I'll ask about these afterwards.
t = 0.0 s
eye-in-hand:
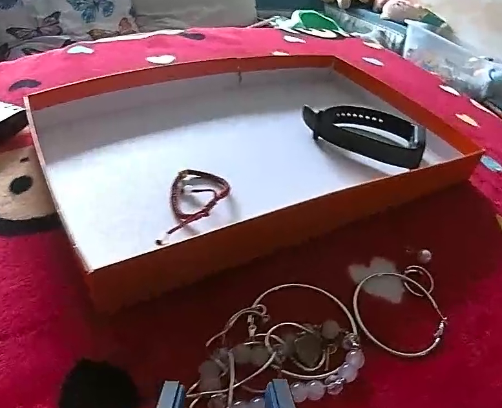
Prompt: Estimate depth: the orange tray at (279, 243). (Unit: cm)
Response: I'd say 19.4 cm.

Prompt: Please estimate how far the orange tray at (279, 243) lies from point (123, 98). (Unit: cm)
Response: I get 18.5 cm.

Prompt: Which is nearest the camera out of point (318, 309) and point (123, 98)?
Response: That's point (318, 309).

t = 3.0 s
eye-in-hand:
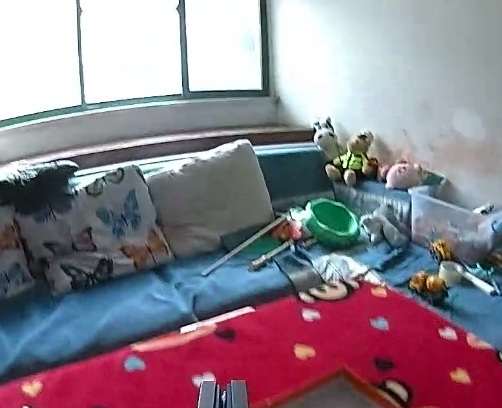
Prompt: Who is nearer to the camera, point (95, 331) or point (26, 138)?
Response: Point (95, 331), it seems.

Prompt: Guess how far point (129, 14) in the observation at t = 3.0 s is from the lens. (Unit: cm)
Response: 245.9 cm from the camera.

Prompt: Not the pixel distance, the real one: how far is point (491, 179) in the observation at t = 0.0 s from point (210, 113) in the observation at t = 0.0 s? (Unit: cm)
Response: Best guess: 25.3 cm.

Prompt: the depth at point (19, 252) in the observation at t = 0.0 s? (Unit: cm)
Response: 18.2 cm or so.

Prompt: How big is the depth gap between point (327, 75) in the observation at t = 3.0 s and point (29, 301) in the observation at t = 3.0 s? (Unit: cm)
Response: Around 118.3 cm deeper.

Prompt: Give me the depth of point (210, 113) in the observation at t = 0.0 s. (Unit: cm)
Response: Estimated at 30.6 cm.

